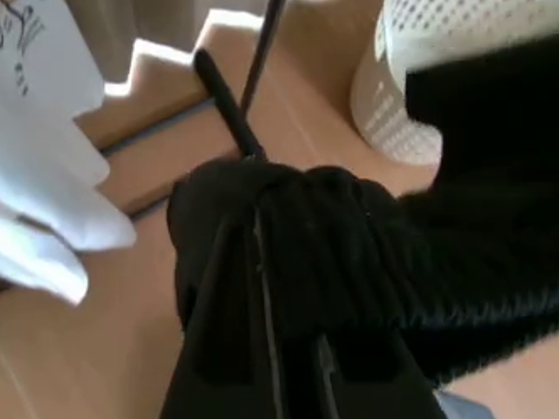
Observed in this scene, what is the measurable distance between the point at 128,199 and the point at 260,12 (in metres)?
0.543

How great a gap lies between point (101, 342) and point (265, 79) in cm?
72.5

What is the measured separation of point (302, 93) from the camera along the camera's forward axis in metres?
1.369

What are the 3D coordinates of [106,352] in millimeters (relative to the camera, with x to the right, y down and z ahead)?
(-380, 314, 1167)

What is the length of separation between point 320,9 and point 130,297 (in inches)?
33.48

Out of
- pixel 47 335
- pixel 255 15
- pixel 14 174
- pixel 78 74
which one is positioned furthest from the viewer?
pixel 255 15

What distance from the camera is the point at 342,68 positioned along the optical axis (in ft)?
4.601

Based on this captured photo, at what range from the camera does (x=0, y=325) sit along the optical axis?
1.138 m

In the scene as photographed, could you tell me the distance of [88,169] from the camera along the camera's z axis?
0.816 metres

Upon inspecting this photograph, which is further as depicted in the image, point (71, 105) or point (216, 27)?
point (216, 27)

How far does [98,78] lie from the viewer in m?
0.898

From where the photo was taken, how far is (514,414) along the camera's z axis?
129.2cm

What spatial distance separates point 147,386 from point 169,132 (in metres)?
0.580

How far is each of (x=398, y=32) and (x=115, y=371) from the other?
1020 millimetres

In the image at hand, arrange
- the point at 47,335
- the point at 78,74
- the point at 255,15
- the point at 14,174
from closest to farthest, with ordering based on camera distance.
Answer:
1. the point at 14,174
2. the point at 78,74
3. the point at 47,335
4. the point at 255,15

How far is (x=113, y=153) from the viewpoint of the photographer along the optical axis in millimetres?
1247

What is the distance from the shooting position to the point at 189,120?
130.1 cm

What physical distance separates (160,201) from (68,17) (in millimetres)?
579

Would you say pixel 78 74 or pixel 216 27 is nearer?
pixel 78 74

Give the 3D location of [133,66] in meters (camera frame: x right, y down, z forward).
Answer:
(-0.348, -0.339, 1.306)

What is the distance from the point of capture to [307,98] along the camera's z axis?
136.8cm

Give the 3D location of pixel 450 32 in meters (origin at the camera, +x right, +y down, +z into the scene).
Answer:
(0.403, -0.420, 1.378)
